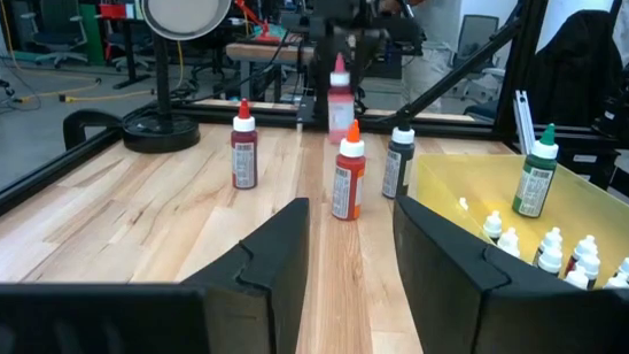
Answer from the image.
Is the green-capped bottle at (541, 162) to the left or right of the red-capped bottle at (245, 125) in the image?
Right

Compared with 2 cm, is the green-capped bottle at (541, 162) wider? Answer yes or no.
Yes

